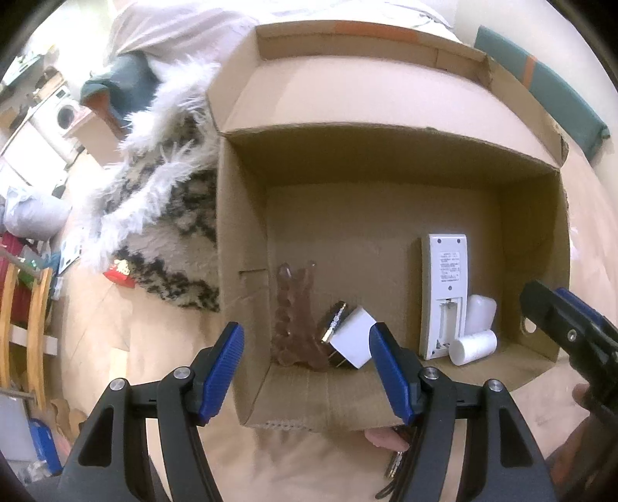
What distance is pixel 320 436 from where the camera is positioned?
0.18 meters

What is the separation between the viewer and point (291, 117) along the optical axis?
0.12 meters

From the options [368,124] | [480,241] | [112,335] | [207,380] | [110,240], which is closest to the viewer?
[207,380]

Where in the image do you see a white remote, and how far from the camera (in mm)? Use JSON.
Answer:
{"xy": [444, 297], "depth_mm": 192}

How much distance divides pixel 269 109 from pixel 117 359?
0.79 m

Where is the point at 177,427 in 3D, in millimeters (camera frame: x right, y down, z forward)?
(-35, 45, 47)

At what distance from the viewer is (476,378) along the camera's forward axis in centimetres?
14.6

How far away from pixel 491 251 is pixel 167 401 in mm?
298

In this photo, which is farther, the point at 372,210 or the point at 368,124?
the point at 372,210

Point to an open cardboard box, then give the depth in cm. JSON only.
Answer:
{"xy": [240, 247], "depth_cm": 14.7}

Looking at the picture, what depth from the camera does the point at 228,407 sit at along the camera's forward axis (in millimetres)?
195

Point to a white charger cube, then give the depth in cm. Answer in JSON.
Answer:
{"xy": [353, 342], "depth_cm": 19.2}

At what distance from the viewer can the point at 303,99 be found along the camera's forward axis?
0.419 feet

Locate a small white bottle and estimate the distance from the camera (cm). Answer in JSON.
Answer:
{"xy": [473, 346], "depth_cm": 16.6}

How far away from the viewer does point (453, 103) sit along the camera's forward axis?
0.13 m

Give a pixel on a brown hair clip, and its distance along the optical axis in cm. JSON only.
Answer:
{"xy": [294, 321], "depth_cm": 21.4}

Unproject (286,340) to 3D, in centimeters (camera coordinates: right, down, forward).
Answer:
(-1.9, 7.3, 21.3)

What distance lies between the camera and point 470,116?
0.403 ft

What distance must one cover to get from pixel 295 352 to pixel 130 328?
0.22 meters

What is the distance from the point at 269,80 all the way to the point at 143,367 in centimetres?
32.4

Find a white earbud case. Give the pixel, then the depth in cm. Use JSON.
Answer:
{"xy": [481, 315], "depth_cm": 19.1}

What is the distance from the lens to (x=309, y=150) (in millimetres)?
145

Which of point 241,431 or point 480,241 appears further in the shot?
point 480,241
